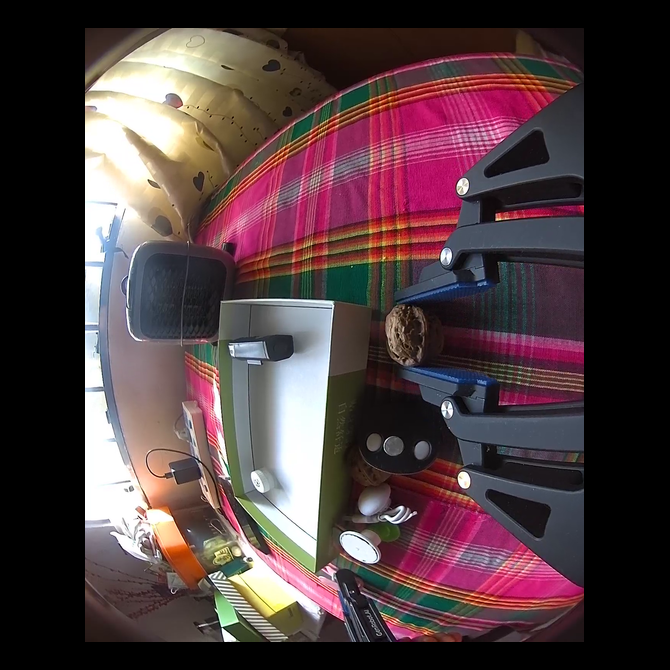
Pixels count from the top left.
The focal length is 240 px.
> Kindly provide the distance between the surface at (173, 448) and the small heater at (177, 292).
19.3 inches.
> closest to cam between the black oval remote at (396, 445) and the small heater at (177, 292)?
The black oval remote.
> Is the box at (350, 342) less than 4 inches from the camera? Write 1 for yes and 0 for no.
0
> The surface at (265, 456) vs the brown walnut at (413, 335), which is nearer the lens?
The brown walnut at (413, 335).
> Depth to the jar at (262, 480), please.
8.0 inches.
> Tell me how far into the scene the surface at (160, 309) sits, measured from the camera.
7.6 inches.
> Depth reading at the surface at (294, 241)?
7.4 inches.
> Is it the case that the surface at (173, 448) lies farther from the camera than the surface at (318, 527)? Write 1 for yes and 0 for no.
1
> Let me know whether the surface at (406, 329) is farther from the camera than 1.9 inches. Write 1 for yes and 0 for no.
1
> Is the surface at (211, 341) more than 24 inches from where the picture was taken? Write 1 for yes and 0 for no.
0
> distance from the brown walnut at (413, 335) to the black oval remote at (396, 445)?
2.2 inches.
